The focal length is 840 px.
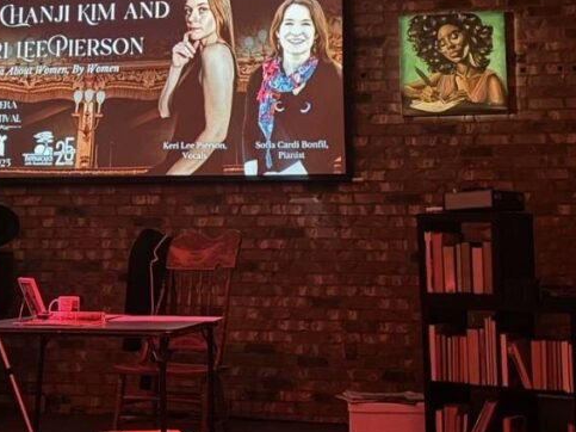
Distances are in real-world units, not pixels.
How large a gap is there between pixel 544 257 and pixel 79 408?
3.22m

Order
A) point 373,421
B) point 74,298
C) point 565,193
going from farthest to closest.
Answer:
point 565,193
point 373,421
point 74,298

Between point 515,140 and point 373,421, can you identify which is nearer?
point 373,421

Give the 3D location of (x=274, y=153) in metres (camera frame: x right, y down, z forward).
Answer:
(-0.09, -0.42, 5.64)

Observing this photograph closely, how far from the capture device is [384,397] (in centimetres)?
468

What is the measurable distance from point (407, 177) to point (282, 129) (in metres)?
0.88

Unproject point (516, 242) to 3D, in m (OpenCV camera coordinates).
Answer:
(1.14, 0.13, 4.38)

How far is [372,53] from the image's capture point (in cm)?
575

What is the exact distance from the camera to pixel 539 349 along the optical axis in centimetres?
422

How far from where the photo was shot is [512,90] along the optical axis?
5640 mm

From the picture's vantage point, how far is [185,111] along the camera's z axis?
5742 mm

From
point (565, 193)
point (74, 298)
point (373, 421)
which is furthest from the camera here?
point (565, 193)

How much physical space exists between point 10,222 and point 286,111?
6.45 feet

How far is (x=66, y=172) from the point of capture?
5.75 metres

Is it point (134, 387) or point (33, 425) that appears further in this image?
point (134, 387)

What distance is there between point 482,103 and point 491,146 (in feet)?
0.94

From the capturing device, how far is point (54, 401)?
18.6 feet

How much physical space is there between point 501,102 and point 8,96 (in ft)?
11.0

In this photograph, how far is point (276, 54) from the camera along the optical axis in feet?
18.8

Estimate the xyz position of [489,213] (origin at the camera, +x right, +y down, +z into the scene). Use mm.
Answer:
(1001, -16, 4362)

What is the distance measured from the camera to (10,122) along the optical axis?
579 cm

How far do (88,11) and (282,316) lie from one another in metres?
2.55
